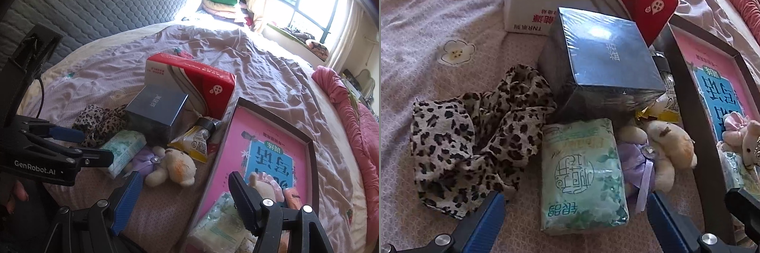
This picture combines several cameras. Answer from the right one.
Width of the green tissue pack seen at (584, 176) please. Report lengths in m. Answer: Something like 0.050 m.
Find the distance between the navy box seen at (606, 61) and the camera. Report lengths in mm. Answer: That's 141 mm.
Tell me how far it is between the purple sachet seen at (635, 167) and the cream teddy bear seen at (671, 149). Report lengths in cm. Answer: approx 3.8 cm
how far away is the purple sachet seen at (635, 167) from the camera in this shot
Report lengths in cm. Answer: The depth is 15.7 cm.
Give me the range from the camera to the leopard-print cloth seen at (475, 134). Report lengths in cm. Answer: It's 13.9 cm away.
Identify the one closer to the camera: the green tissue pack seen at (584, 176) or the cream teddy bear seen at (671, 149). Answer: The green tissue pack is in front.
